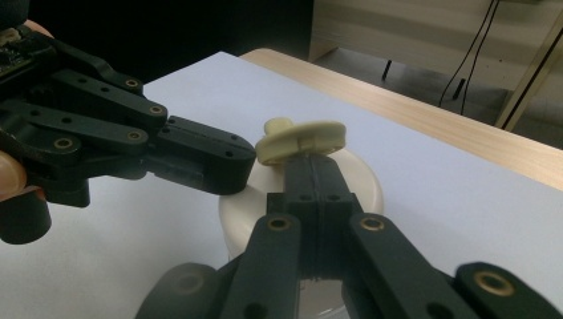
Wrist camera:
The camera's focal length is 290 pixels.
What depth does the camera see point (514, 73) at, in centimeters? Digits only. 111.4
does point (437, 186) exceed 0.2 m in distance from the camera yep
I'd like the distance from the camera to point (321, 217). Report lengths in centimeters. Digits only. 6.4
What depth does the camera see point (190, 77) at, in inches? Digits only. 18.2
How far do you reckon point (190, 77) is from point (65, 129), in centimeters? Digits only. 39.5
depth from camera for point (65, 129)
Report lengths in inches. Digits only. 3.7
